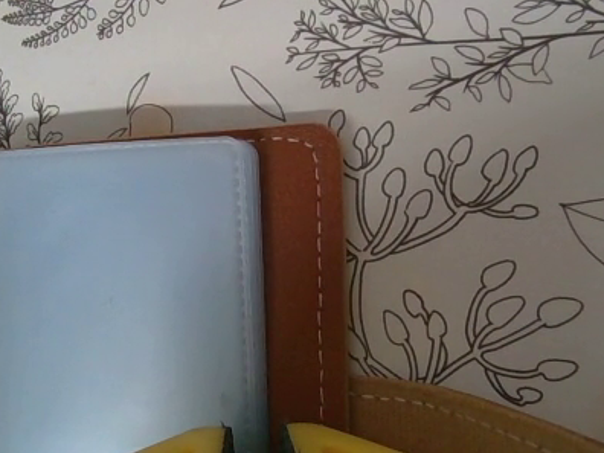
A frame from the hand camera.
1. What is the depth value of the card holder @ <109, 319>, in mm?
98 millimetres
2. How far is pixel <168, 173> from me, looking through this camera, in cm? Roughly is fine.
10 centimetres
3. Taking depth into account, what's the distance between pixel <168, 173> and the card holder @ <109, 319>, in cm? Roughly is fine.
3 centimetres
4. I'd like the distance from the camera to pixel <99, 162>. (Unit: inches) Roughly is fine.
4 inches
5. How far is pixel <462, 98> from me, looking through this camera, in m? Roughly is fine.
0.09 metres
